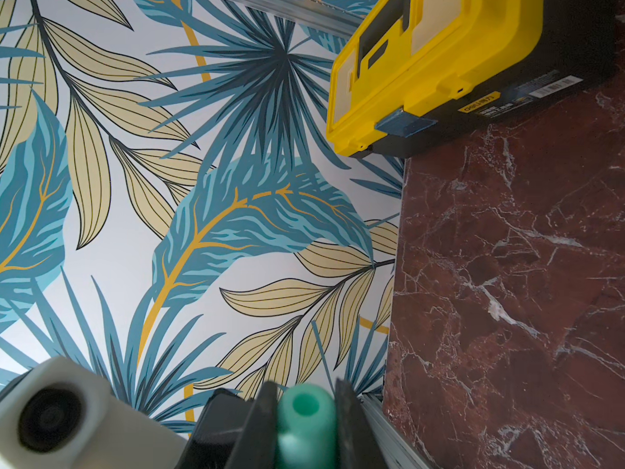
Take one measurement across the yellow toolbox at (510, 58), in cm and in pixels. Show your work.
Physical size ~ 34.9 cm
Edge pixels: (337, 58), (613, 58)
Size in the image = 613 - 337 = 276 px
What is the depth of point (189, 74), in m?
0.548
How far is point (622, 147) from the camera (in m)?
0.291
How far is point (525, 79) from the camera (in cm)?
30.7
